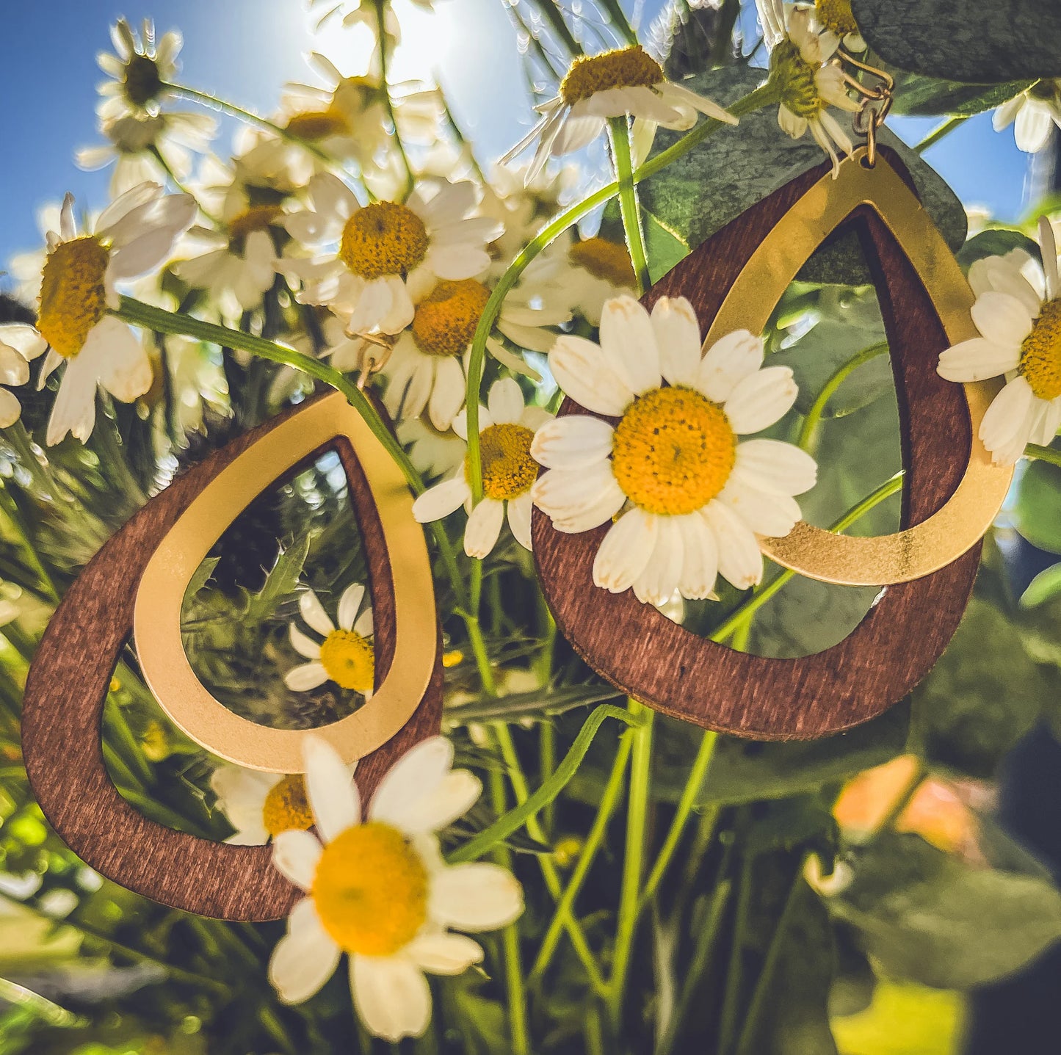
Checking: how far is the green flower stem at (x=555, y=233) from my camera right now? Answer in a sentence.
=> The green flower stem at (x=555, y=233) sits about 7.9 centimeters away.
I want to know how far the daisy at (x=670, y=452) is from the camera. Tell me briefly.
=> Maybe 7.9 centimeters.
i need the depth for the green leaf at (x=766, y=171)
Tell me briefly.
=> 9.8 centimeters.
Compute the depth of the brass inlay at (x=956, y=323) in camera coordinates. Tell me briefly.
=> Depth: 8.8 centimeters.
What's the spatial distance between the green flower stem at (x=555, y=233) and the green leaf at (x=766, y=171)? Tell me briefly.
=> Around 3.1 centimeters.
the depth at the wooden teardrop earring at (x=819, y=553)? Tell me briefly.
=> Depth: 8.5 centimeters.
